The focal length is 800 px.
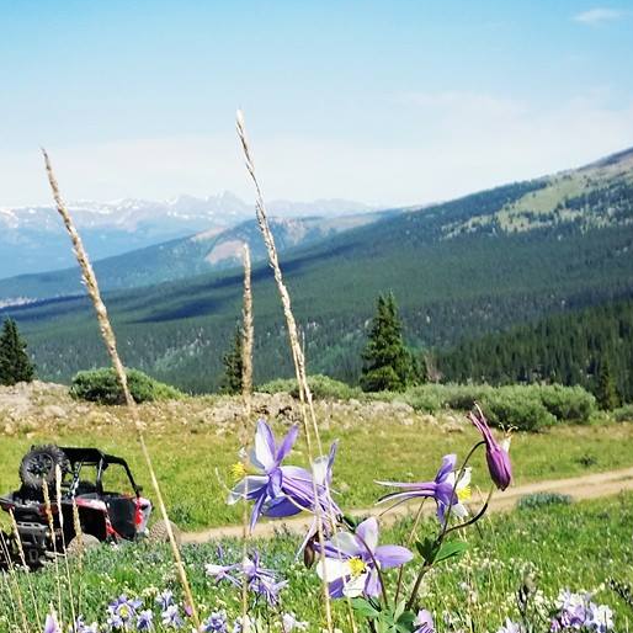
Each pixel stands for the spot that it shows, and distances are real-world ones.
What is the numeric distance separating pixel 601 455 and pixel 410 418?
6927 millimetres

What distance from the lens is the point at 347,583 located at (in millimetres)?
1349

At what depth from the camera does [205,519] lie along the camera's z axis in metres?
16.6

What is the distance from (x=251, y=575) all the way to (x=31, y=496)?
905 centimetres

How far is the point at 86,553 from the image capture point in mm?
10752

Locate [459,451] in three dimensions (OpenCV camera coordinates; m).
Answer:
(4.78, 4.59, 27.04)

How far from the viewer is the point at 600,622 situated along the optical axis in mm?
3245

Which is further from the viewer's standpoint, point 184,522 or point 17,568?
point 184,522

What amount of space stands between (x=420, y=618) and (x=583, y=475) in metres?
26.2

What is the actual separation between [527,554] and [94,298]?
9.79 metres

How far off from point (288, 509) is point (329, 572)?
0.13 metres

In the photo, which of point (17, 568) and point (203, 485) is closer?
point (17, 568)

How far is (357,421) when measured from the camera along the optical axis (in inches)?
1164

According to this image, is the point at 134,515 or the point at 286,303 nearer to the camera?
the point at 286,303

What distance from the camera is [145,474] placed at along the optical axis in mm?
19333

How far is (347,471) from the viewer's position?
22052 mm

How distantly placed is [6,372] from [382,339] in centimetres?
2419

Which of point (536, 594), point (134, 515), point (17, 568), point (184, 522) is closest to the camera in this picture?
point (17, 568)

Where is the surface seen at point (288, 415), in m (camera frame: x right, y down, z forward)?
(-0.06, 0.20, 1.61)

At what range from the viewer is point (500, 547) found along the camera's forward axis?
1083cm

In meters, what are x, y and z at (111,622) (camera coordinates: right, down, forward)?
(-1.01, 1.51, 3.75)

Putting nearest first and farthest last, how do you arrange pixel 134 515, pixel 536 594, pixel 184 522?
pixel 536 594
pixel 134 515
pixel 184 522

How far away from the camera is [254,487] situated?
1361 millimetres
